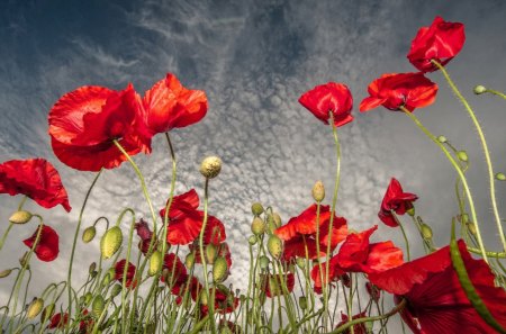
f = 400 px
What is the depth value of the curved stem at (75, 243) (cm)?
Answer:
32.3 centimeters
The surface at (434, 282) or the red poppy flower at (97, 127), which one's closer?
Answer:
the surface at (434, 282)
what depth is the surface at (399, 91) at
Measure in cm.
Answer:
34.1 centimeters
